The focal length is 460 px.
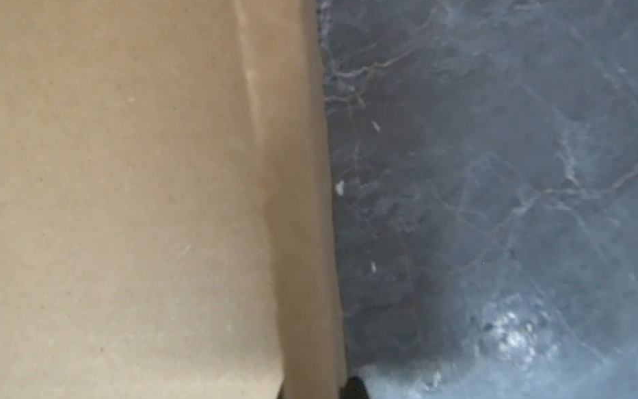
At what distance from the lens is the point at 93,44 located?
10.2 cm

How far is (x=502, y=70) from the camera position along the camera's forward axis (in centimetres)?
10.0

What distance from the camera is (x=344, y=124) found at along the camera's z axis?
0.107m

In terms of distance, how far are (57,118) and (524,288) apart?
0.116 meters

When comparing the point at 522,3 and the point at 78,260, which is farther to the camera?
the point at 78,260

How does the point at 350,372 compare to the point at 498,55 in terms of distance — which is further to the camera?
the point at 350,372

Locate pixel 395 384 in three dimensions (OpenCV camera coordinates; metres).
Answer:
(0.019, 0.042, 0.121)

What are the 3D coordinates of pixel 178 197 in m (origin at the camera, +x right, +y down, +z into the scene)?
(-0.033, -0.001, 0.110)

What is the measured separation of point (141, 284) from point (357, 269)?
52 millimetres

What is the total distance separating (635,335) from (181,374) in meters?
0.109

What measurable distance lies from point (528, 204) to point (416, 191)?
0.084 feet

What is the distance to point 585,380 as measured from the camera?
4.54 inches

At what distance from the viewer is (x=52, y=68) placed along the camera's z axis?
4.13 inches

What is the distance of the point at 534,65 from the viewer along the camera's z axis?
0.099m

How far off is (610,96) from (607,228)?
28 mm

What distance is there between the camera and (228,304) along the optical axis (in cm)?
11.5

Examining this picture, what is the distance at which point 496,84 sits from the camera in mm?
100

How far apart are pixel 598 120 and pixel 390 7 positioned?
2.05 inches

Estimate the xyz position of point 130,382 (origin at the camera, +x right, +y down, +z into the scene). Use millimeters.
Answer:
(-47, 42, 124)

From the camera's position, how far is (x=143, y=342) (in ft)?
0.395
